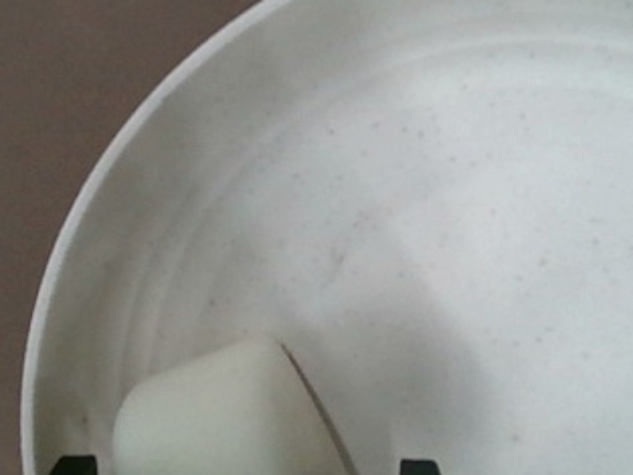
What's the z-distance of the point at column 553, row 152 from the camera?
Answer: 15.2 cm
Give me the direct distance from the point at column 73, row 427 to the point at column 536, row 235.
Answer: 10.1 cm
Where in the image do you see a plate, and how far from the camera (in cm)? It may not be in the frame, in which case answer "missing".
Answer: column 611, row 239, 15.3 cm
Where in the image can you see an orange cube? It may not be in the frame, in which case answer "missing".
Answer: missing
